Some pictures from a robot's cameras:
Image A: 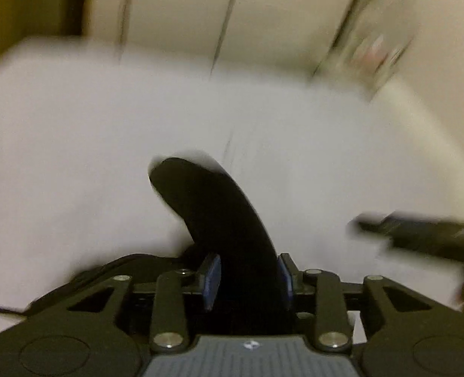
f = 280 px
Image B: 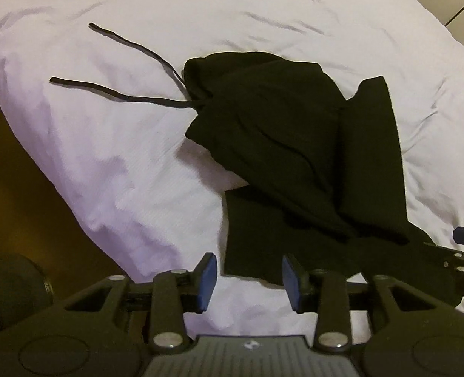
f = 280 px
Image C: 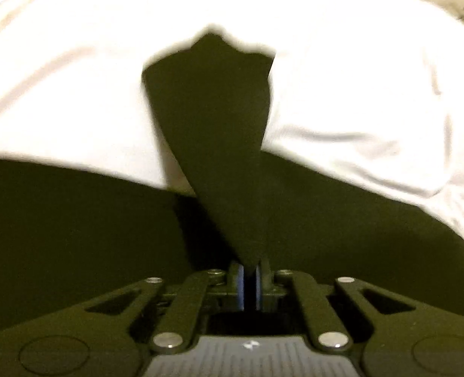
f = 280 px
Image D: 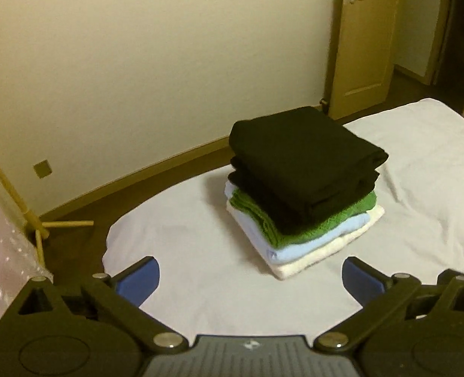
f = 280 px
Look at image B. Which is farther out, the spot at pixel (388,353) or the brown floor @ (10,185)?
brown floor @ (10,185)
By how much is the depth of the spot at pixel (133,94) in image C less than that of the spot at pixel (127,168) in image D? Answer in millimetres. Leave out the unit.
1162
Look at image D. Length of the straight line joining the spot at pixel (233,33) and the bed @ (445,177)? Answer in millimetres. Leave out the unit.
1132
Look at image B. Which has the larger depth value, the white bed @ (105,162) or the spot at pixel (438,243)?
spot at pixel (438,243)
